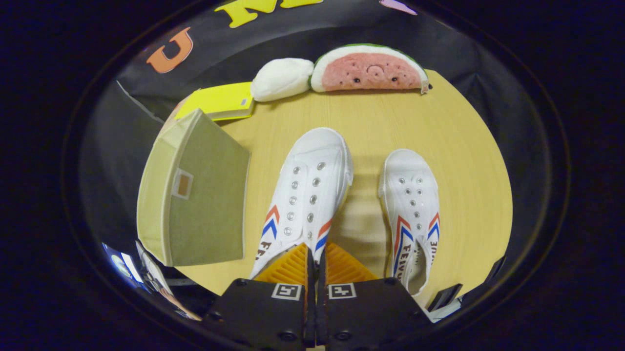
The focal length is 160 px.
Question: camera to the round wooden table at 439,122 distance pls
[millimetres] Leave out the unit.
Answer: 244

Question: i need the depth for the watermelon-slice plush at 371,70
[millimetres] Leave out the unit.
Answer: 234

Question: camera distance: the olive fabric storage box at 200,195 less than the yellow book at 220,101? Yes or no?
Answer: yes

Question: Which sits in front relative to the camera, the spot at pixel 249,269 or the white plush at 281,79?
Answer: spot at pixel 249,269

Question: What's the distance from my viewpoint to the spot at pixel 256,162, in millimetres? Leave out the unit.
Answer: 307

